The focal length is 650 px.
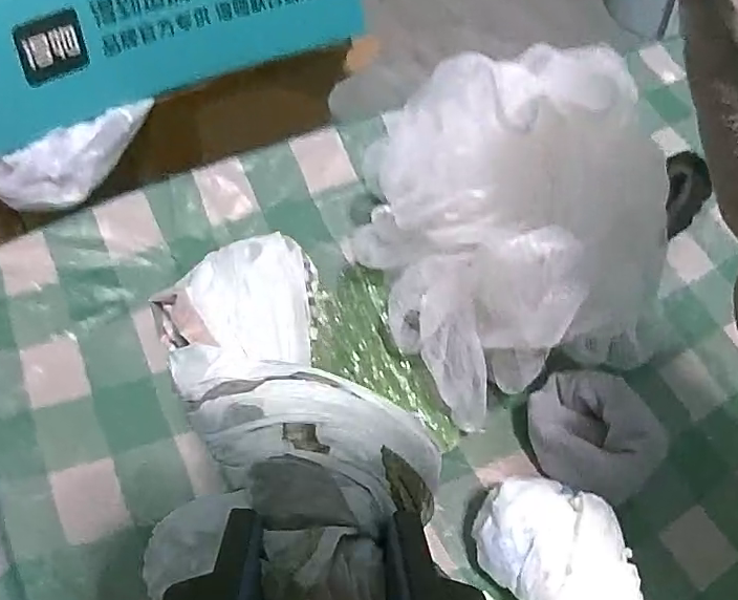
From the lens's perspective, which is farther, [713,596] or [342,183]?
[342,183]

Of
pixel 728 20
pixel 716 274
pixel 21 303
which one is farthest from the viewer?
pixel 716 274

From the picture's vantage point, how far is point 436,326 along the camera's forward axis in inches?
10.20

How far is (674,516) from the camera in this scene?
26.4cm

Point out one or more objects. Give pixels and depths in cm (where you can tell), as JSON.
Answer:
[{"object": "green checked table", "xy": [71, 411], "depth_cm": 26.3}, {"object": "teal box", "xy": [155, 13], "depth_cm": 44.7}, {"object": "crumpled clear plastic bag", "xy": [522, 180]}, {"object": "rolled grey cloth", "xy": [595, 432], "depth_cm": 25.7}]

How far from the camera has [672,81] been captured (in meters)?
0.44

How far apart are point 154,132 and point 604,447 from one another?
43.8 cm

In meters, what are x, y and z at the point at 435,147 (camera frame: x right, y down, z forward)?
(0.026, -0.058, 0.239)

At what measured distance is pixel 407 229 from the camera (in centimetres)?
25.7

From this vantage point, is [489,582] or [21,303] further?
[21,303]

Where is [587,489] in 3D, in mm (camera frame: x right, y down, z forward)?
(95, 79, 257)

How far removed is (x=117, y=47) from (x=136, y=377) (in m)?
0.30

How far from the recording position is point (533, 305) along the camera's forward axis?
0.23m

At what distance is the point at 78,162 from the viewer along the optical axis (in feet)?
1.50

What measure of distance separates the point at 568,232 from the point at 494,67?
6.9 centimetres

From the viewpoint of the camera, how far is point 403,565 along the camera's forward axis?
0.10m

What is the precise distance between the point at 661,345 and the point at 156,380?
26.2 centimetres

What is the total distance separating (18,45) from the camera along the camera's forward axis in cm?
40.2
